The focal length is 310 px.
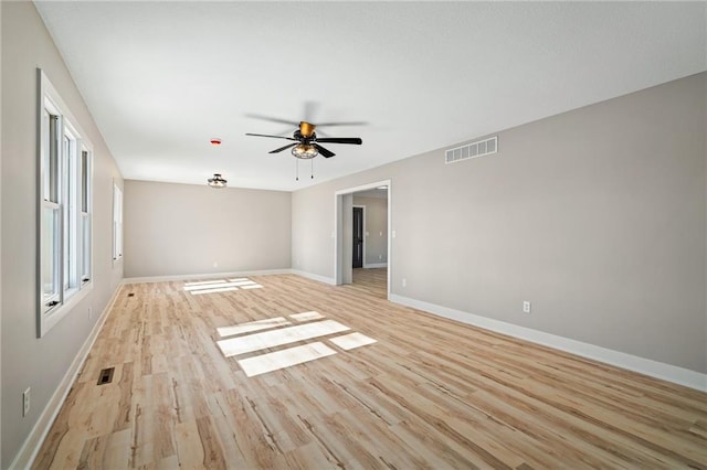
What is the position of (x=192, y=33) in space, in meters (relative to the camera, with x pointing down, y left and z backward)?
(-1.35, 1.08, -2.11)

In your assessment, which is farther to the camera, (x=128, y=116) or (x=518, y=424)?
(x=128, y=116)

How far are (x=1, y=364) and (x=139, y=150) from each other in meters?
4.62

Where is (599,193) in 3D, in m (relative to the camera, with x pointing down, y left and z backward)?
(-0.41, -2.46, -3.15)

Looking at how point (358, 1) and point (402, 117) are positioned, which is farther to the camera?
point (402, 117)

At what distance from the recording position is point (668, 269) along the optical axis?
2.73 meters

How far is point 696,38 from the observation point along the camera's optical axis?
217cm

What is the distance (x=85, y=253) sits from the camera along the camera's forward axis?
337 cm

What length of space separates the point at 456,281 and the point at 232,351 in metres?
3.12

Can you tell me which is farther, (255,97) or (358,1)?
(255,97)

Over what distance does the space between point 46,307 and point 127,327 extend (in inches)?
87.6

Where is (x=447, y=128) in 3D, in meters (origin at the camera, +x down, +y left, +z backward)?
(-1.35, -1.20, -3.99)

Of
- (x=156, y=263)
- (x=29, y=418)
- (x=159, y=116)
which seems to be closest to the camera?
(x=29, y=418)

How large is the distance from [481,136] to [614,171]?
1615 millimetres

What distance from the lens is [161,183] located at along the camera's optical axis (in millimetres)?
8109

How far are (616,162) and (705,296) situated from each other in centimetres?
133

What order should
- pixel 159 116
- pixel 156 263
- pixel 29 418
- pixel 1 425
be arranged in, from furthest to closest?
pixel 156 263
pixel 159 116
pixel 29 418
pixel 1 425

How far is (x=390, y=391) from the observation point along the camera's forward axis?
248 cm

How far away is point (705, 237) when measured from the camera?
8.35ft

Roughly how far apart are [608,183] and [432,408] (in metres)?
2.75

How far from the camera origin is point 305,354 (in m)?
3.23

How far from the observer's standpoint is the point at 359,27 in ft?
6.75

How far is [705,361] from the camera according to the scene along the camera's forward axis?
8.29 ft
